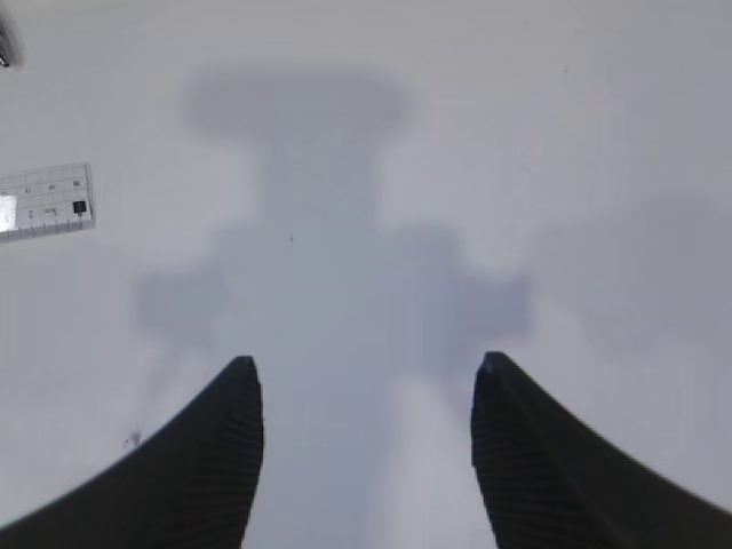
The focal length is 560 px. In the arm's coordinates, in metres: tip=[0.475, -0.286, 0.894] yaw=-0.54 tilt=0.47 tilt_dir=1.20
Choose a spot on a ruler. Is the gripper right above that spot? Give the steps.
Ruler: at (47, 200)
Spot straight below the gripper: (382, 325)
Error right in the picture ≈ -0.145 m
Error up in the picture ≈ 0.053 m
Picture right, in the arm's axes = (cos(yaw), sin(yaw)) = (cos(-0.54), sin(-0.54)) = (0.858, -0.514)
Picture up, in the arm's axes = (-sin(yaw), cos(yaw)) = (0.514, 0.858)
Move = error right · picture right + error up · picture up = -0.145 · (0.858, -0.514) + 0.053 · (0.514, 0.858) = (-0.097, 0.120) m
New position = tip + move = (0.475, -0.286) + (-0.097, 0.120) = (0.378, -0.166) m
Distance to move = √((-0.097)² + 0.120²) = 0.154 m
Lined up (within 0.02 m)? 0.154 ≥ 0.02, so no
